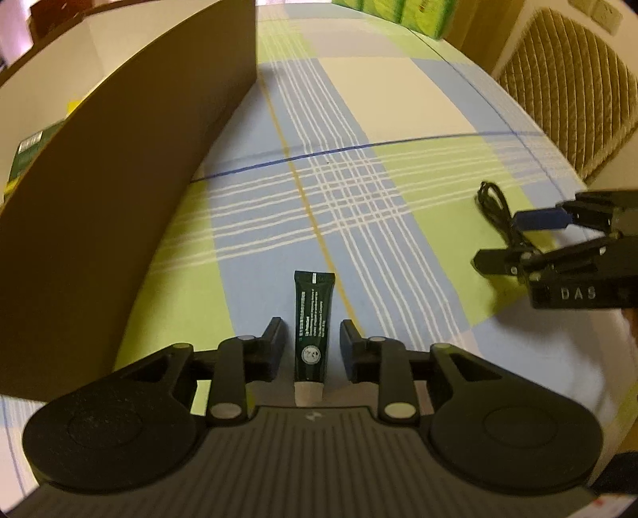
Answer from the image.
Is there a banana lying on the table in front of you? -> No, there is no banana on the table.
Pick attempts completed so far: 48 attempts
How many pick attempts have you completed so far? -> I have completed 48 attempts so far.
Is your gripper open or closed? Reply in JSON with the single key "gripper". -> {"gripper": "open"}
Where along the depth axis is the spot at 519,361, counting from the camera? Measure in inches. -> That's 6.5 inches.
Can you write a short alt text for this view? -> A small dark tube with a white cap lies on a checked tablecloth near black gripper fingers, with a curved brown panel at the left.
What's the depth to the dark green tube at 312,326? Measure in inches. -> 6.3 inches.
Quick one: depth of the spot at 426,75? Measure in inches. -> Maybe 13.1 inches.
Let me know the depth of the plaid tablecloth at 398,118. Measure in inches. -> The camera is 10.8 inches from the plaid tablecloth at 398,118.
